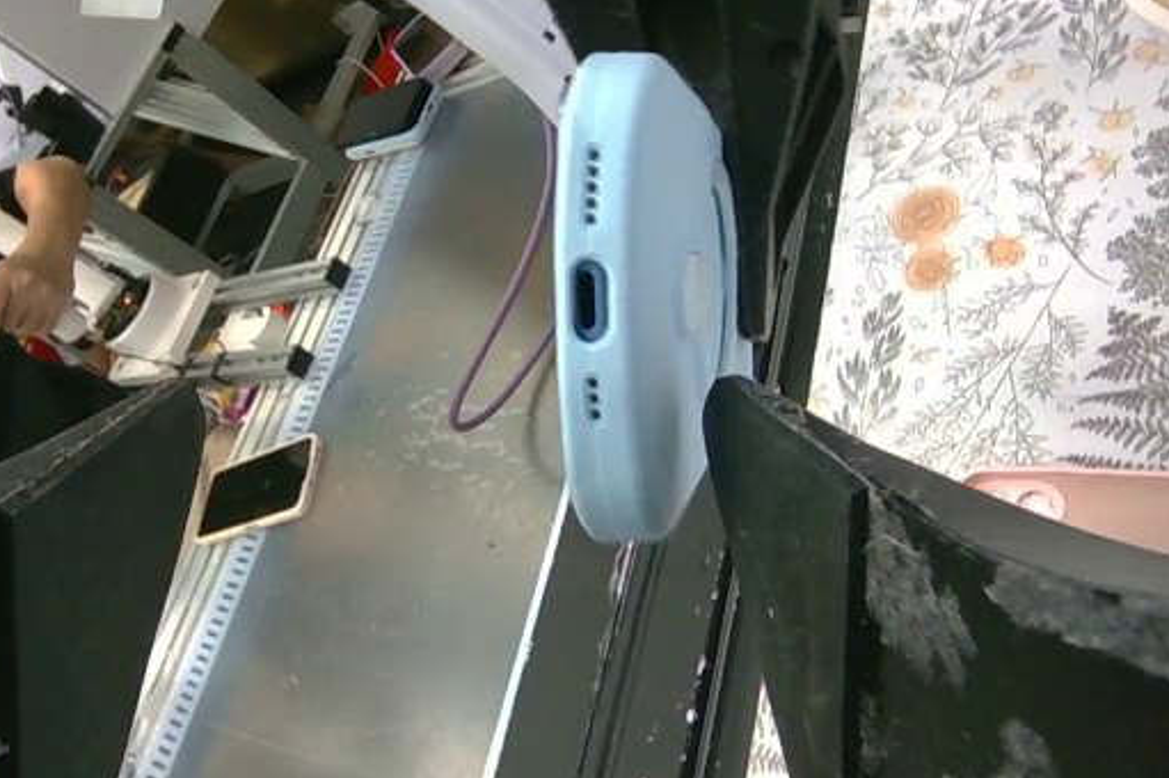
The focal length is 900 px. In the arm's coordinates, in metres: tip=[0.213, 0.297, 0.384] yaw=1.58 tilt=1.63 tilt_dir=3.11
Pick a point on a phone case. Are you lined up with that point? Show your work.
Phone case: at (643, 195)
Going straight down, the gripper lands: below the image
Gap right in the image ≈ 0.044 m
Gap up in the image ≈ 0.012 m
Image right, in the arm's axes = (cos(yaw), sin(yaw)) = (cos(1.58), sin(1.58)) = (-0.009, 1.000)
Image up, in the arm's axes = (-sin(yaw), cos(yaw)) = (-1.000, -0.009)
Move = gap right * image right + gap up * image up = 0.044 * (-0.009, 1.000) + 0.012 * (-1.000, -0.009) = (-0.012, 0.044) m
New position = tip + move = (0.213, 0.297) + (-0.012, 0.044) = (0.201, 0.341) m
Length of the move = sqrt((-0.012)^2 + 0.044^2) = 0.046 m
Lined up (within 0.02 m)? 0.046 >= 0.02, so no
